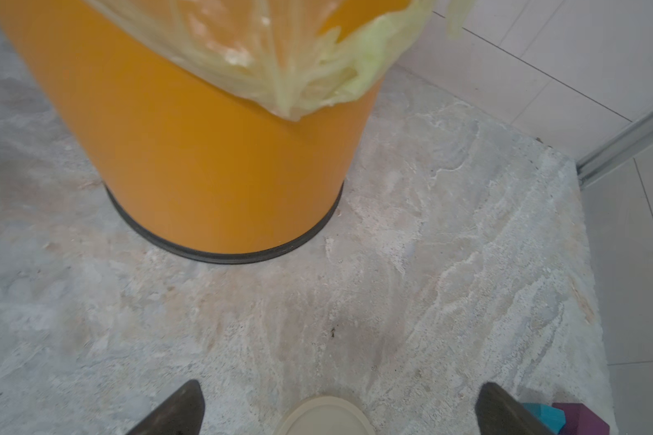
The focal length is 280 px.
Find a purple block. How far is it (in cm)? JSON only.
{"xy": [584, 432], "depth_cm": 23.7}
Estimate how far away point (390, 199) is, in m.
0.336
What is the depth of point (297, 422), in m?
0.204
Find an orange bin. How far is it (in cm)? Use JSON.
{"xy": [225, 178], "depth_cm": 15.7}
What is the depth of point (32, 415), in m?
0.175
